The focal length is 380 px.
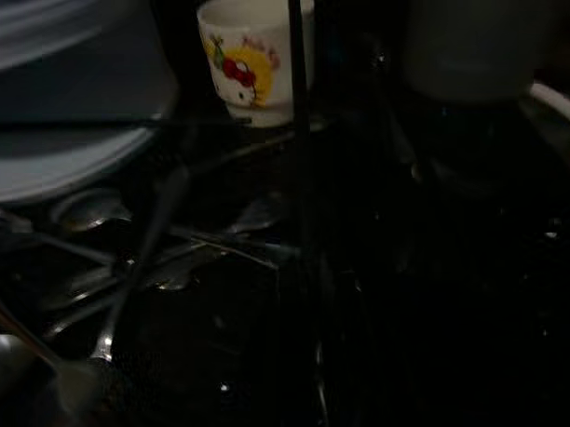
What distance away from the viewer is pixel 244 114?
0.306m

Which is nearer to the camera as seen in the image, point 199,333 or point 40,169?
point 199,333

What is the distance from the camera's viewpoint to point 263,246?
229 millimetres

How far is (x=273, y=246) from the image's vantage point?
22.8 centimetres

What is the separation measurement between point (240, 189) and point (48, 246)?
130 mm

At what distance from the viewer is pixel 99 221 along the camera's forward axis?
248 mm

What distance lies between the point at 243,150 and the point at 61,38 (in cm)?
13.4

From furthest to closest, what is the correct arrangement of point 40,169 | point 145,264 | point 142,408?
point 40,169 > point 145,264 > point 142,408

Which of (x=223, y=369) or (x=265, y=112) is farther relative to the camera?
(x=265, y=112)

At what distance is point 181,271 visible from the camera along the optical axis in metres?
0.223

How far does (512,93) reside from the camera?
0.317m

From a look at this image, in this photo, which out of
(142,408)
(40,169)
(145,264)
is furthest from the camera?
(40,169)

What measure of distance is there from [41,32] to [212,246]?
0.162m

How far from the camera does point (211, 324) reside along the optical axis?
0.201 m

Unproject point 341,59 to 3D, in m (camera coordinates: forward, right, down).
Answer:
(0.383, 0.057, -0.156)

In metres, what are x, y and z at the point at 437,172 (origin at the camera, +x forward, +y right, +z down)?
(0.266, 0.107, -0.029)

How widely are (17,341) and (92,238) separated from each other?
2.77 inches

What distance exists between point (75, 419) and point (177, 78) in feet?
0.927

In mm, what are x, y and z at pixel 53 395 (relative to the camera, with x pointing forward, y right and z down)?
(175, -108, 85)

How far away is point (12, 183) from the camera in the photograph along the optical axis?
27.9 cm

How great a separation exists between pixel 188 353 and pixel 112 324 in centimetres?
4.7

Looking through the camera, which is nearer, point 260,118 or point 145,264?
point 145,264

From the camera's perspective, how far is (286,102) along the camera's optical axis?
0.977 feet
